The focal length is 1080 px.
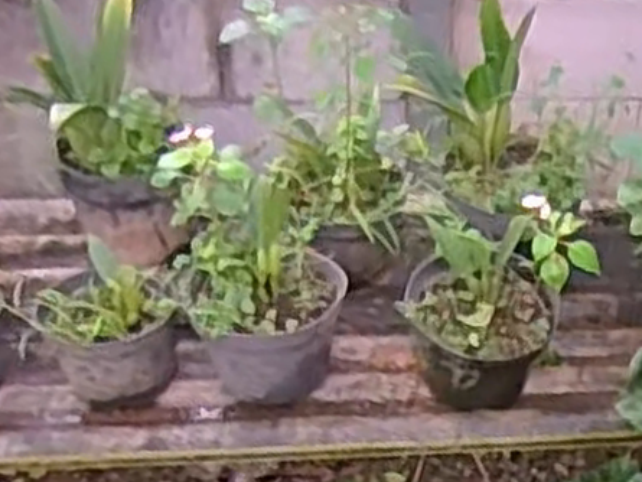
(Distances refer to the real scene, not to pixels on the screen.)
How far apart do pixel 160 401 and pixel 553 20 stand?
27.13 inches

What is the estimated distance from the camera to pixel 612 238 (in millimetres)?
1551

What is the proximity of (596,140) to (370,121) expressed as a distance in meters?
0.295

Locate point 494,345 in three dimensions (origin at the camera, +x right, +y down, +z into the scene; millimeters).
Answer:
(197, 118, 1211)

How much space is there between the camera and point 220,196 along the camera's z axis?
1.238 metres

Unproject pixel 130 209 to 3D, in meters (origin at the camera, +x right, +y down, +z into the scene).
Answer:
(-0.233, -0.034, 1.453)

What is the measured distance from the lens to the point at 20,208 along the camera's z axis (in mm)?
1651

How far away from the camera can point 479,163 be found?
4.619 ft

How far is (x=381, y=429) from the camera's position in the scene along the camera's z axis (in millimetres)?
1275

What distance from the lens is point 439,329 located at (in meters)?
1.229

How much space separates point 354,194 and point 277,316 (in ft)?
0.678

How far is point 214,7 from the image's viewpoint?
1.943 meters

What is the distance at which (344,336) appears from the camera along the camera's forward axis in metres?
1.421

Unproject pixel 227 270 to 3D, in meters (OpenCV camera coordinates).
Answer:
(-0.101, 0.036, 1.270)

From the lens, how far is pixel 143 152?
1.434 meters
